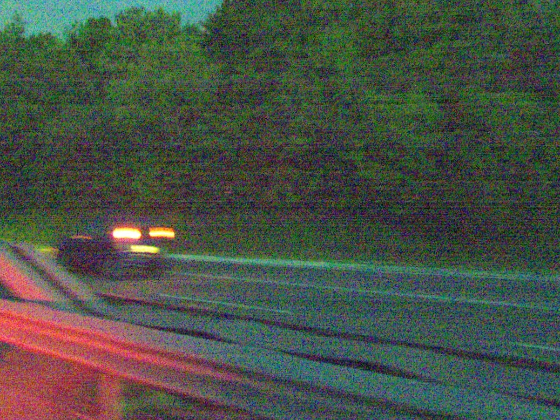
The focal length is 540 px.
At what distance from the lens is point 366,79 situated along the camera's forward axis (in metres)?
24.8

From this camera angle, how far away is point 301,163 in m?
22.7

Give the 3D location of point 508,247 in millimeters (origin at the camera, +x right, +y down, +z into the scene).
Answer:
(7457, 1200, 19359)

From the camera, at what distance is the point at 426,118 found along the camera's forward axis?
69.0 feet

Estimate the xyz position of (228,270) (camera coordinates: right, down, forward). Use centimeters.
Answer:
(-157, 176, 1619)

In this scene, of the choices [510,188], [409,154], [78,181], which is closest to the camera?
[510,188]

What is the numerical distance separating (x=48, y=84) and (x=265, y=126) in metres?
17.2

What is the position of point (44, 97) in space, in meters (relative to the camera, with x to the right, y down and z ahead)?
(-14.28, -6.63, 30.86)

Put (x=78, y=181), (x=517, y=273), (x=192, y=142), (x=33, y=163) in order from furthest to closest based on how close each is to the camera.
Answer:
1. (x=33, y=163)
2. (x=78, y=181)
3. (x=192, y=142)
4. (x=517, y=273)

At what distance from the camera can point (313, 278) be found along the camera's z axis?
47.4 feet

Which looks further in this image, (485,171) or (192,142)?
(192,142)

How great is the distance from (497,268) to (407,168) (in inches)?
245

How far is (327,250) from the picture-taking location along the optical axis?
829 inches

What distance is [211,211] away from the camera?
25402 mm

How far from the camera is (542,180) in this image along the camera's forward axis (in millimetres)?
18320

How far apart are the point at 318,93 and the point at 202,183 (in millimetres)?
6910

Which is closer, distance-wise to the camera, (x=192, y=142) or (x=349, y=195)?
(x=349, y=195)

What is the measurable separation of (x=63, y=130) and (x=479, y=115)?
798 inches

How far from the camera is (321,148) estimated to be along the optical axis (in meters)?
22.0

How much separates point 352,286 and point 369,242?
835cm

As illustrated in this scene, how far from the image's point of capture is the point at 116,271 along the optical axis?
12.1m

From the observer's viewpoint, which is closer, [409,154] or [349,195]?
[409,154]

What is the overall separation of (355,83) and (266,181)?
226 inches
